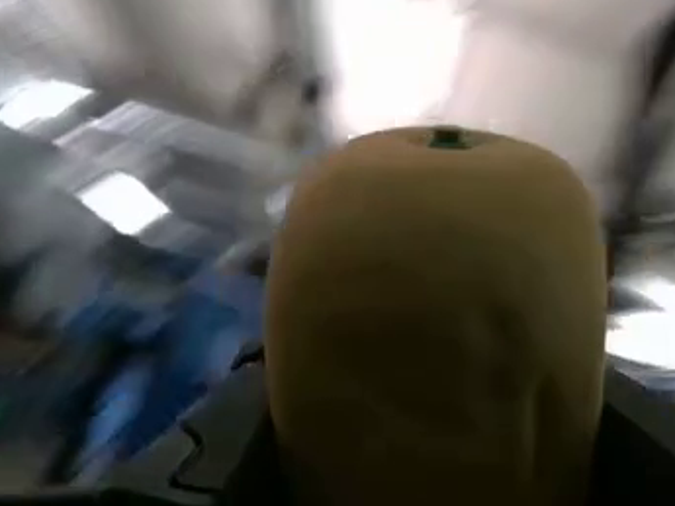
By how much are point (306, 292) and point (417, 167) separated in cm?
2.0

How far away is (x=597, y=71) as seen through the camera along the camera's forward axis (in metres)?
2.773

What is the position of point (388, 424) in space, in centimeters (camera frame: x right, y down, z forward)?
(0.6, 2.0, 7.5)

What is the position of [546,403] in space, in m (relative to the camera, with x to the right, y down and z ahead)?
(0.025, 0.018, 0.073)

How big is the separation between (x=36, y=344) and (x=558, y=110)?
3854 mm

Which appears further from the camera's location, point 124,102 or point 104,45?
point 124,102

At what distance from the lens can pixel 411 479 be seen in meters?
0.076

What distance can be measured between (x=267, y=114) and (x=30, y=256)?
216.9cm

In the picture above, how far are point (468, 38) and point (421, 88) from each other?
0.471m

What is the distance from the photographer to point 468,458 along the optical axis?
0.075m

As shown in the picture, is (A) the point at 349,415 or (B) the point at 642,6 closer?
(A) the point at 349,415

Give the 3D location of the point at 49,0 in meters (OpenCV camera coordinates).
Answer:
(-1.641, -1.445, 3.698)

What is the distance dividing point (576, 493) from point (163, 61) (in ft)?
13.488

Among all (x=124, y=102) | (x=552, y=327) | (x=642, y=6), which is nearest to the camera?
(x=552, y=327)

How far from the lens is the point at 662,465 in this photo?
67mm

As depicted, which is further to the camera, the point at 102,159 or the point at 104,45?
the point at 102,159

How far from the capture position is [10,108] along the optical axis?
4491 millimetres

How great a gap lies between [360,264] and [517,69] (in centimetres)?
310.7

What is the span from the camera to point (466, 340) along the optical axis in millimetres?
72

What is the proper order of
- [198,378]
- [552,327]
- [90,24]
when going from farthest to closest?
1. [90,24]
2. [198,378]
3. [552,327]

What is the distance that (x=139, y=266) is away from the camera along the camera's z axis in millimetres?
5126

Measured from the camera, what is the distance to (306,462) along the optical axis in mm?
77

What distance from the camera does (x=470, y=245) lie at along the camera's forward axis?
72 millimetres
